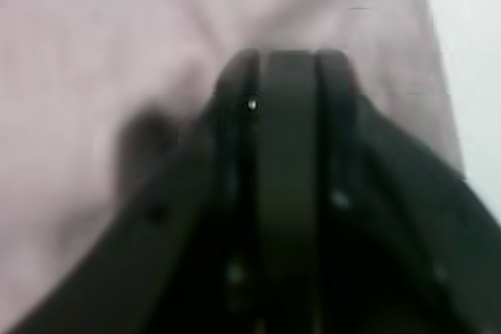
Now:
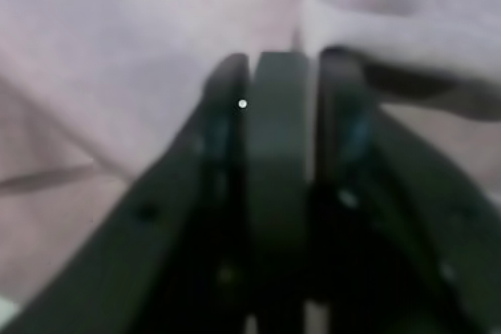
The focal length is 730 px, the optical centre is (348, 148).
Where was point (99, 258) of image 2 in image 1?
on the gripper
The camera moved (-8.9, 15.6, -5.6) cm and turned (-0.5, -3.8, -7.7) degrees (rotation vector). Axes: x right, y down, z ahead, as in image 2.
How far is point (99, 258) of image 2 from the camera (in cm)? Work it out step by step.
In image 1: it moves with the camera, so can't triangulate
Depth by eye: about 7.6 cm
